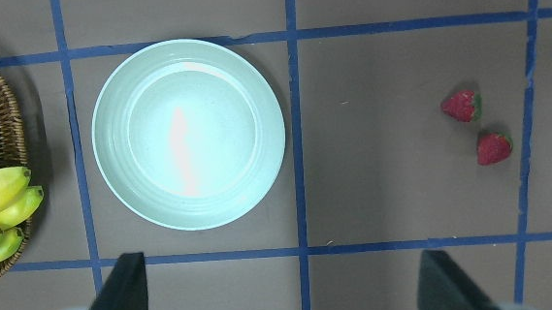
Input: How far does the hand have to reach forward to get level with the strawberry located at (462, 107)? Reply in plain English.
Output: 301 mm more.
Input: Need the left-right offset of the strawberry located at (462, 107) wrt the fingertips. Reply in plain English.
Output: 191 mm right.
Input: Up or down relative to the camera picture to get the arm pointing at the strawberry located at (462, 107)? Reply in plain English.
Output: Nudge it up.
